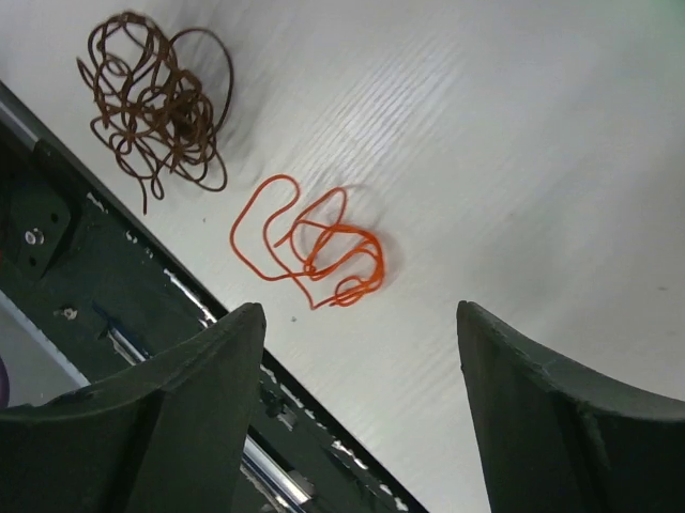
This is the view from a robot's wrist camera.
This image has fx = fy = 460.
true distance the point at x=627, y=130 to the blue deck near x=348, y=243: not visible
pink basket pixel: not in frame
pixel of the white bench: x=552, y=160
